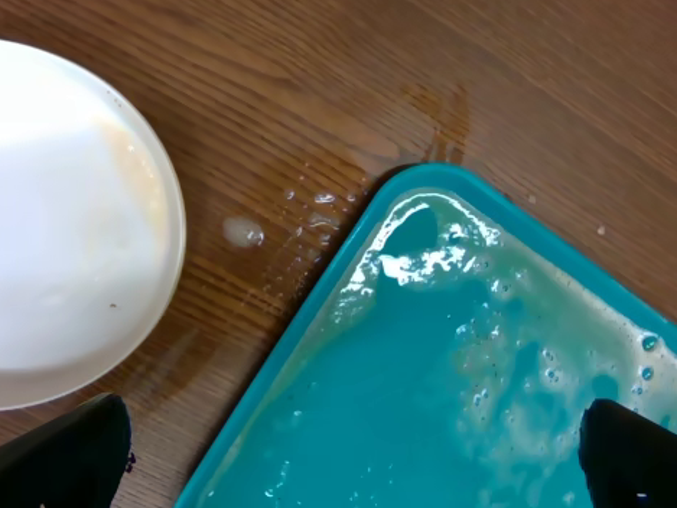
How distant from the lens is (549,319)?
31.9 cm

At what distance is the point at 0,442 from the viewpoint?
0.890 ft

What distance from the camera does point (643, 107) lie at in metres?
0.333

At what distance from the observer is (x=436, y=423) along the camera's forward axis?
30.9 cm

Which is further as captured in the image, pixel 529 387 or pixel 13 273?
pixel 529 387

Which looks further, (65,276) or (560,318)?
(560,318)

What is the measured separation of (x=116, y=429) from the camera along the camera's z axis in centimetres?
9.2

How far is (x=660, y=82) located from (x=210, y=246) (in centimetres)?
34.2

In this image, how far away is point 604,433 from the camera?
0.086 meters

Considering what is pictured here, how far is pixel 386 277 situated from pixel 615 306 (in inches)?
6.67

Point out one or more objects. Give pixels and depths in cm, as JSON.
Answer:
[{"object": "round white plate", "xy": [9, 222], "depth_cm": 26.3}]

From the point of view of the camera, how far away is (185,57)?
0.924 feet

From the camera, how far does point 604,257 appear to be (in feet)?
1.085

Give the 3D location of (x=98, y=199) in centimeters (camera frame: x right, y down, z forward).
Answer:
(-13.5, -3.1, 26.9)

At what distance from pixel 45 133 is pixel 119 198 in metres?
0.052

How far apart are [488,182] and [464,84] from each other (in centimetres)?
6.8

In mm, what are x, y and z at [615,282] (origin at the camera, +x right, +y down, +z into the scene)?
(192, 20, 317)
